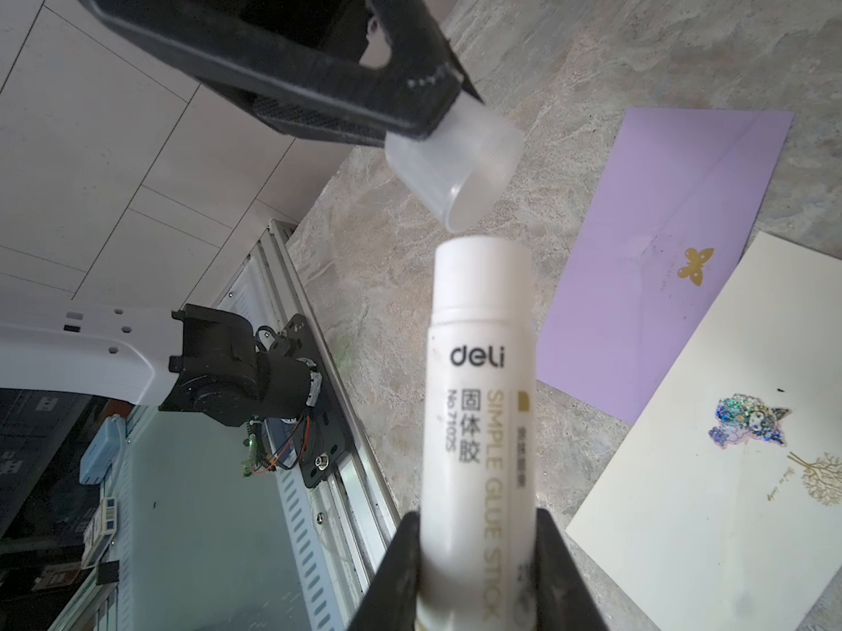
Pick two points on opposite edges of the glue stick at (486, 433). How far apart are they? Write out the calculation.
Actual size ≈ 2.3 cm
Edge pixels: (423, 433), (536, 433)
Size in the image = 536 - 423 = 113 px
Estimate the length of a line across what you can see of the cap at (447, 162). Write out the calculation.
Actual size ≈ 2.7 cm
Edge pixels: (415, 193), (499, 115)
Size in the image = sqrt((499 - 415)^2 + (193 - 115)^2) = 115 px
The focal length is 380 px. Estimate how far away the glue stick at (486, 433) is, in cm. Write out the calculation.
Distance = focal length * actual size / size in the image = 380 * 2.3 / 113 = 7.7 cm
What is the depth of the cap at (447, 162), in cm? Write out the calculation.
Distance = focal length * actual size / size in the image = 380 * 2.7 / 115 = 8.9 cm
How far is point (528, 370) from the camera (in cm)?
8.2
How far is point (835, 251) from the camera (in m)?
0.225
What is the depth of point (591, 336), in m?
0.287
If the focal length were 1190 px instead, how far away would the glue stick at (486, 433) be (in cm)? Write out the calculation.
Distance = focal length * actual size / size in the image = 1190 * 2.3 / 113 = 24.2 cm
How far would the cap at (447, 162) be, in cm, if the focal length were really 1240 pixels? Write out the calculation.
Distance = focal length * actual size / size in the image = 1240 * 2.7 / 115 = 29.1 cm
